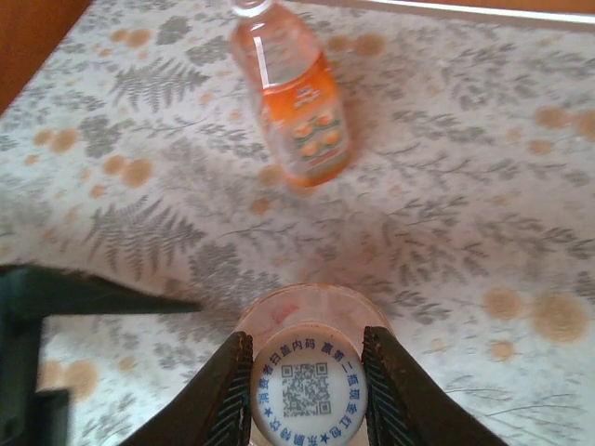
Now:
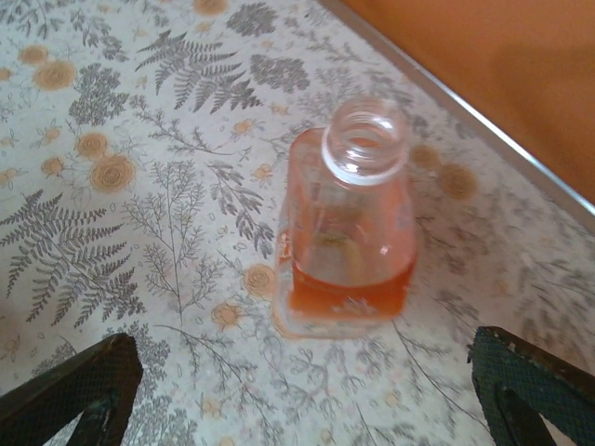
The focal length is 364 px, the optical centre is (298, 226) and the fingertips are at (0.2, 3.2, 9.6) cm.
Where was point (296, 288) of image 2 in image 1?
[268, 102]
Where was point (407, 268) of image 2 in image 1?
[319, 55]
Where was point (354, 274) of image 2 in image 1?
[292, 73]
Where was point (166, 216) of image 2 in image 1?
[187, 176]
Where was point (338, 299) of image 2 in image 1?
[294, 95]
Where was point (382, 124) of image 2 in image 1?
out of view
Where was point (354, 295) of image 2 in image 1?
[300, 85]
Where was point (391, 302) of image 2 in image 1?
[326, 83]
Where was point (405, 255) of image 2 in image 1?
[313, 47]
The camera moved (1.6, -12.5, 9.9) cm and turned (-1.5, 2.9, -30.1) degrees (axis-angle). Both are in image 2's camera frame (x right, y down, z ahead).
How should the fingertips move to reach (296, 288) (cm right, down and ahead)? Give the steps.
Same point in image 1: (268, 102)
Lens distortion: small
Corrected for the turn = (268, 102) rotated by (1.5, -2.9, 30.1) degrees = (319, 89)
Parallax in y = 89 - 288 = -199 px
Pixels from centre = 89 - 226 = -137 px
Depth = (focal length × move down - pixels from centre × move ahead) / parallax = (364 × (-12.5) - (-137) × 9.9) / (-199) = (-4550 - (-1356.3)) / (-199) = -3193.7 / (-199) = 16.0 cm
Right of the camera = (x - centre x) × depth / focal length = (296 - 298) × 16.0 / 364 = -0.1 cm
Down from the camera = (y - centre y) × depth / focal length = (288 - 226) × 16.0 / 364 = 2.7 cm
Offset = (right, down, depth) - fingertips = (-0.1, 2.7, 16.0) - (0.2, 3.2, 9.6) = (-0.3, -0.5, 6.4) cm
Is that point where the fingertips would close? no
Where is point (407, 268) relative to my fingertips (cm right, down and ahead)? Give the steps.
Same point in image 1: (319, 55)
Lens distortion: small
Corrected for the turn = (319, 55) rotated by (1.5, -2.9, 30.1) degrees = (387, 74)
Parallax in y = 74 - 268 = -194 px
Pixels from centre = 74 - 226 = -152 px
Depth = (focal length × move down - pixels from centre × move ahead) / parallax = (364 × (-12.5) - (-152) × 9.9) / (-194) = (-4550 - (-1504.8)) / (-194) = -3045.2 / (-194) = 15.7 cm
Right of the camera = (x - centre x) × depth / focal length = (407 - 298) × 15.7 / 364 = 4.7 cm
Down from the camera = (y - centre y) × depth / focal length = (268 - 226) × 15.7 / 364 = 1.8 cm
Offset = (right, down, depth) - fingertips = (4.7, 1.8, 15.7) - (0.2, 3.2, 9.6) = (4.5, -1.4, 6.1) cm
Is that point where the fingertips would close? no
